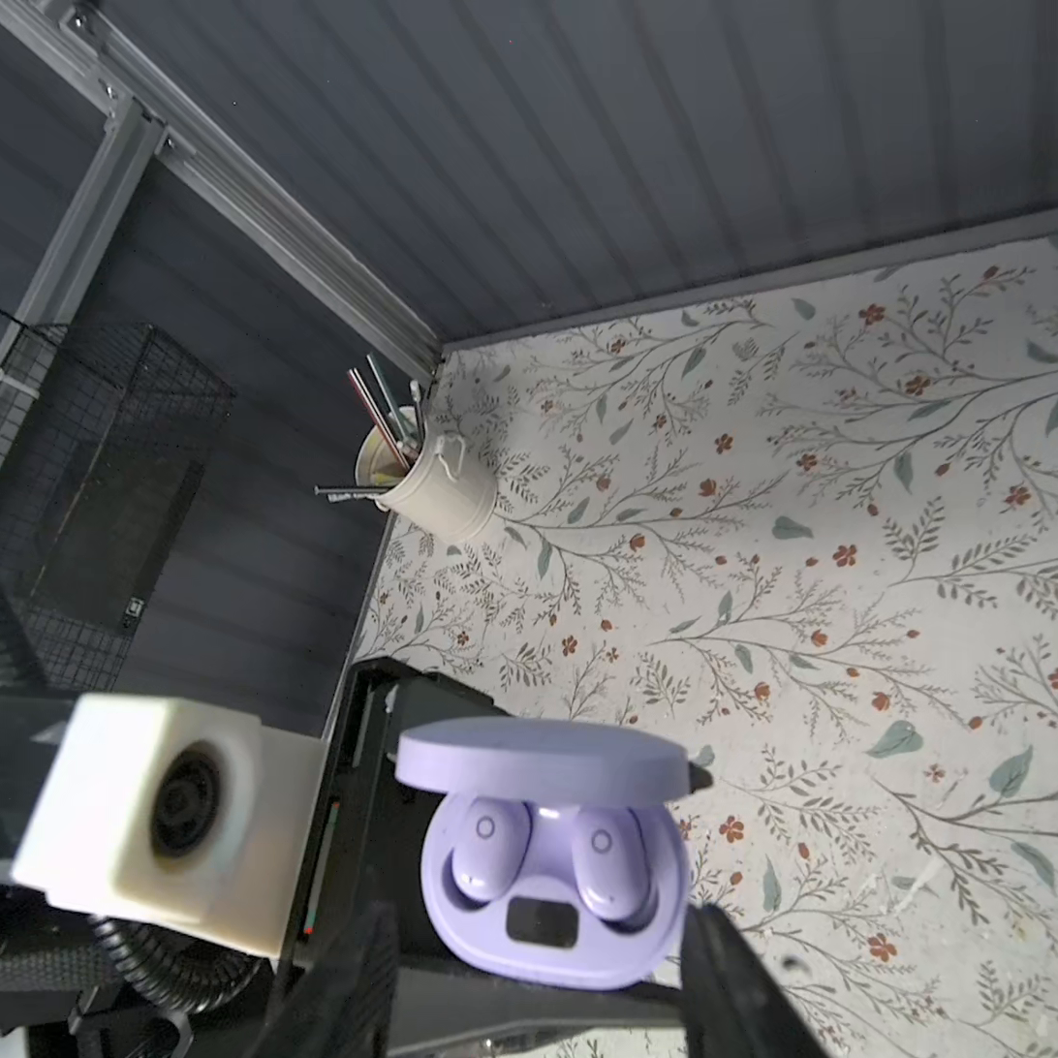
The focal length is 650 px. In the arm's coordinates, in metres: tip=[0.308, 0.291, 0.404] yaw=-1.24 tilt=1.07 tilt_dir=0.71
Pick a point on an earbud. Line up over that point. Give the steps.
Earbud: pixel (606, 833)
Spot straight below the gripper: (664, 944)
Error right in the image: about -0.006 m
Error up in the image: about 0.018 m
Image right, in the arm's axes = (cos(yaw), sin(yaw)) = (cos(-1.24), sin(-1.24)) = (0.325, -0.946)
Image up, in the arm's axes = (-sin(yaw), cos(yaw)) = (0.946, 0.325)
Move = error right * image right + error up * image up = -0.006 * (0.325, -0.946) + 0.018 * (0.946, 0.325) = (0.015, 0.012) m
Target = tip + move = (0.308, 0.291) + (0.015, 0.012) = (0.323, 0.303) m
Distance to move = sqrt(0.015^2 + 0.012^2) = 0.019 m
Lined up before moving (within 0.02 m)? 0.019 < 0.02, so yes
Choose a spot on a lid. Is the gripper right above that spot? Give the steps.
Lid: pixel (543, 761)
Spot straight below the gripper: (664, 944)
Error right in the image: about -0.007 m
Error up in the image: about 0.027 m
Image right, in the arm's axes = (cos(yaw), sin(yaw)) = (cos(-1.24), sin(-1.24)) = (0.325, -0.946)
Image up, in the arm's axes = (-sin(yaw), cos(yaw)) = (0.946, 0.325)
Move = error right * image right + error up * image up = -0.007 * (0.325, -0.946) + 0.027 * (0.946, 0.325) = (0.023, 0.015) m
Target = tip + move = (0.308, 0.291) + (0.023, 0.015) = (0.331, 0.306) m
Distance to move = sqrt(0.023^2 + 0.015^2) = 0.027 m
Lined up (within 0.02 m)? 0.027 >= 0.02, so no
